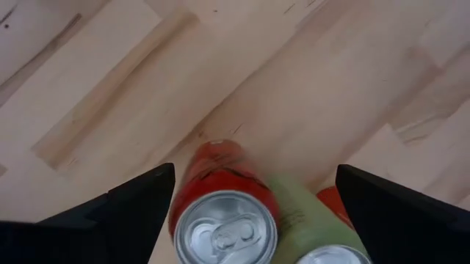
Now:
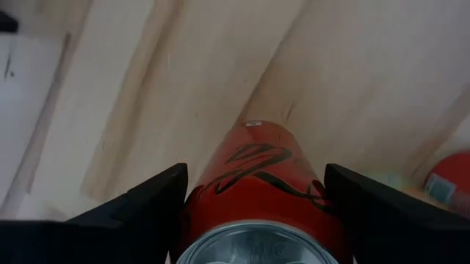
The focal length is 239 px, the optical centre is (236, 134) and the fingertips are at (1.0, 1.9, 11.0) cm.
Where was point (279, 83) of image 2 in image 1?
[234, 109]
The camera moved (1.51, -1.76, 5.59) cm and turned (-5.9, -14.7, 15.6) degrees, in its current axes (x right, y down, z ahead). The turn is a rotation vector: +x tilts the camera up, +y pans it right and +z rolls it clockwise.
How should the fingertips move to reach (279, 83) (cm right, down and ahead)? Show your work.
Match in image 1: (234, 109)
Lens distortion: small
Corrected for the turn = (234, 109) rotated by (5.9, 14.7, -15.6) degrees = (286, 76)
Parallax in x = 286 - 279 = 7 px, too small to triangulate
Depth ≈ 17.5 cm
Right of the camera = (x - centre x) × depth / focal length = (279 - 236) × 17.5 / 239 = 3.1 cm
Down from the camera = (y - centre y) × depth / focal length = (83 - 134) × 17.5 / 239 = -3.7 cm
Offset = (right, down, depth) - fingertips = (3.1, -3.7, 17.5) - (1.0, 1.9, 11.0) = (2.1, -5.6, 6.5) cm
Is that point where the fingertips would close? no
